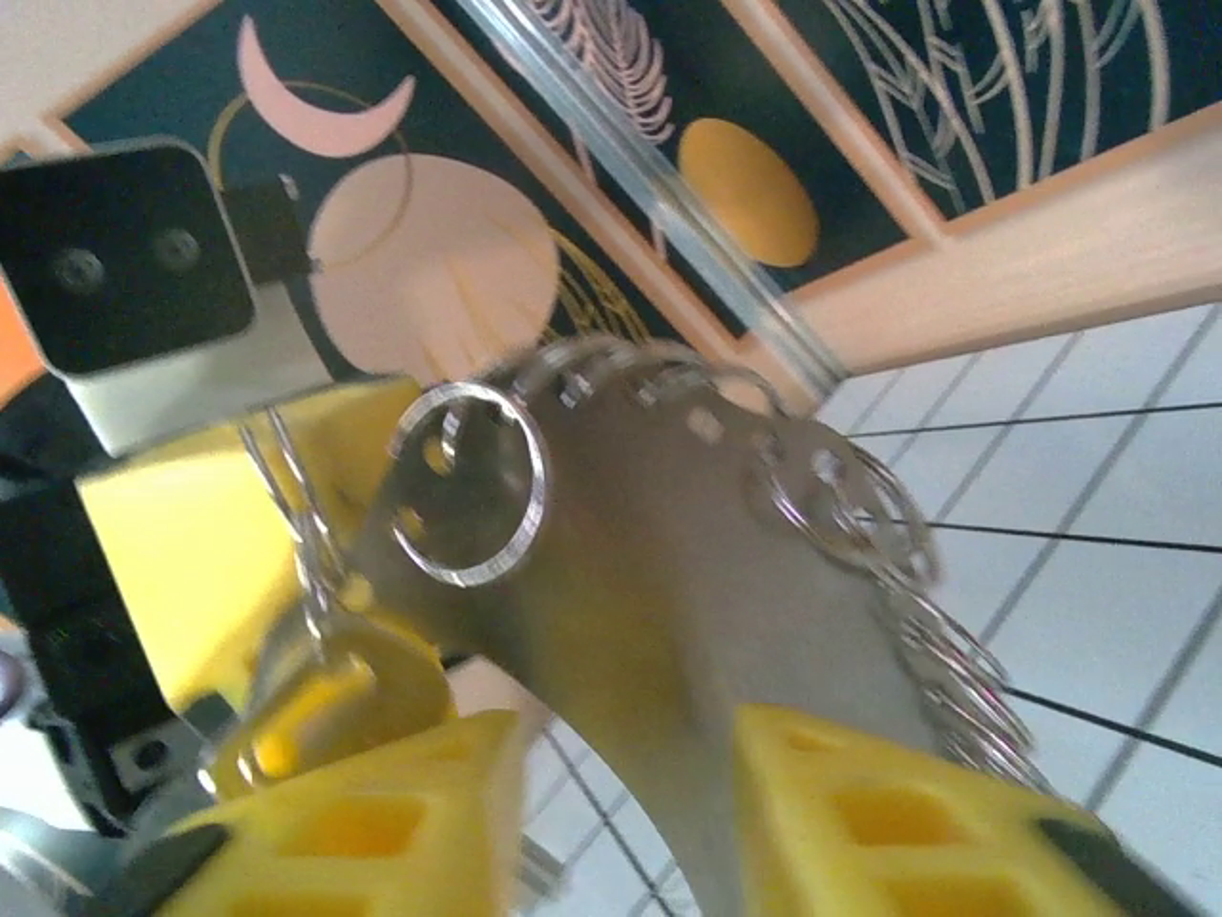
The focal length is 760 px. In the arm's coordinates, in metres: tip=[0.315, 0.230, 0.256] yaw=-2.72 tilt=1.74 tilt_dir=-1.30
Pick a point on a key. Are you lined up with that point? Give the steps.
Key: at (352, 698)
Going straight down, the gripper lands at: (627, 745)
Offset right in the picture: about -0.014 m
Offset up in the picture: about -0.009 m, after correcting for the viewing angle (in raw pixels, the point is above the landing spot)
Picture right, in the arm's axes = (cos(yaw), sin(yaw)) = (cos(-2.72), sin(-2.72)) = (-0.912, -0.409)
Picture up, in the arm's axes = (-sin(yaw), cos(yaw)) = (0.409, -0.912)
Move = offset right * picture right + offset up * picture up = -0.014 * (-0.912, -0.409) + (-0.009) * (0.409, -0.912) = (0.009, 0.014) m
New position = tip + move = (0.315, 0.230) + (0.009, 0.014) = (0.324, 0.244) m
Distance to move = sqrt(0.009^2 + 0.014^2) = 0.017 m
Lined up (within 0.02 m)? 0.017 < 0.02, so yes
